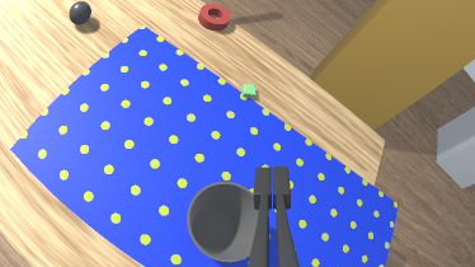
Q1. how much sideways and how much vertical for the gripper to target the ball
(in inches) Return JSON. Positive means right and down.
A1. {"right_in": -12.6, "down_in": -5.1}

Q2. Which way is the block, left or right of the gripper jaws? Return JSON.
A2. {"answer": "left"}

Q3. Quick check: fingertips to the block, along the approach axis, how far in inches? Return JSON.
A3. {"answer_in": 11.7}

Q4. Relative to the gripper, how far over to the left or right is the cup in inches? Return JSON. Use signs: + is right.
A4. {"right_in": -2.6}

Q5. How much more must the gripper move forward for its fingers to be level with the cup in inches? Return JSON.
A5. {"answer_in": 4.7}

